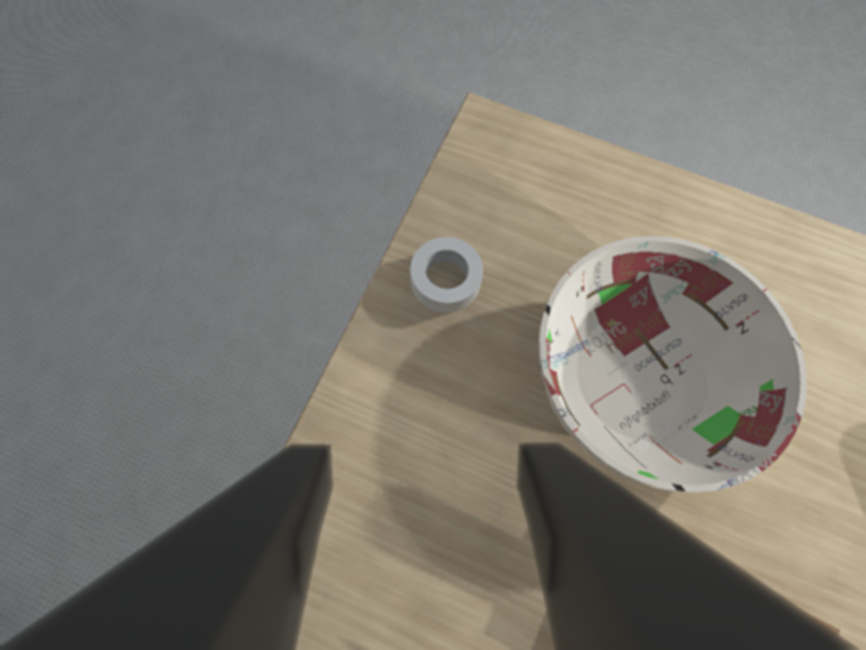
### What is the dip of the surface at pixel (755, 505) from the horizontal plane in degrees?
0°.

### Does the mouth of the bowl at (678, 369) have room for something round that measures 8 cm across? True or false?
True.

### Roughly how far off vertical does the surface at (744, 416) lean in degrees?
41°.

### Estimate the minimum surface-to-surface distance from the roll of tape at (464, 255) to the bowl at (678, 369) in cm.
5 cm.

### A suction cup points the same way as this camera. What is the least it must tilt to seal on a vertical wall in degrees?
69°.

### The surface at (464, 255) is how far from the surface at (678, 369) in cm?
17 cm.

